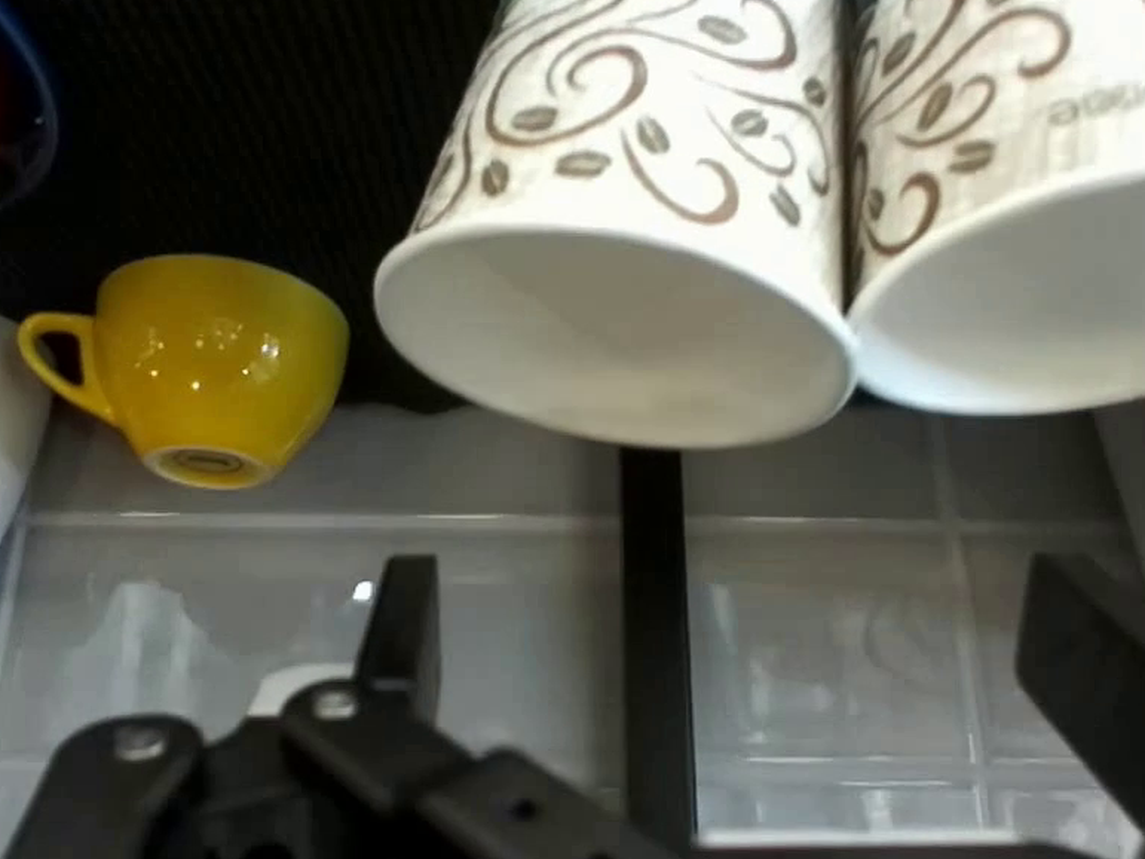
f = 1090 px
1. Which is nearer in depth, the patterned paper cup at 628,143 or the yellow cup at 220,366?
The patterned paper cup.
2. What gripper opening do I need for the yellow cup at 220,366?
9 centimetres.
